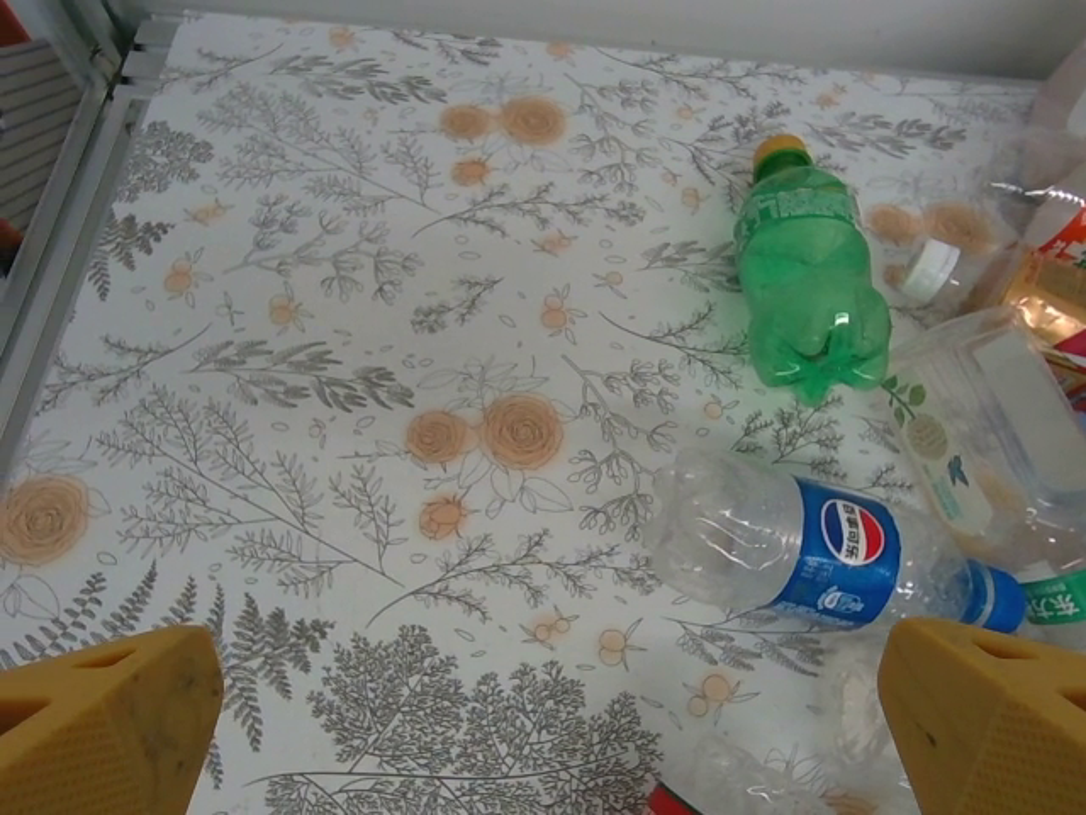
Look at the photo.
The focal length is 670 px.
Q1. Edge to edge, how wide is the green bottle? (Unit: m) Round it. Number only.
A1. 0.06

